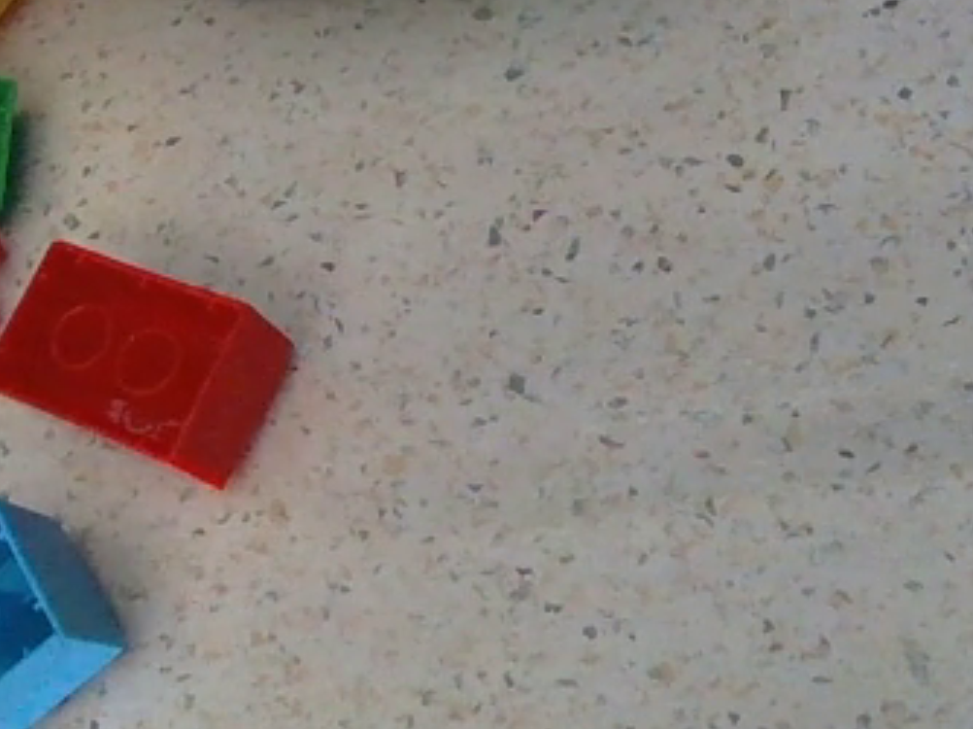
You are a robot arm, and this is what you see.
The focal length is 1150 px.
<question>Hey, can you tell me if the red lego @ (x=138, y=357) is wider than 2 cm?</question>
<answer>Yep.</answer>
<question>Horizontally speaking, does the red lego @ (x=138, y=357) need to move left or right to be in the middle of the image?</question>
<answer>Right.</answer>
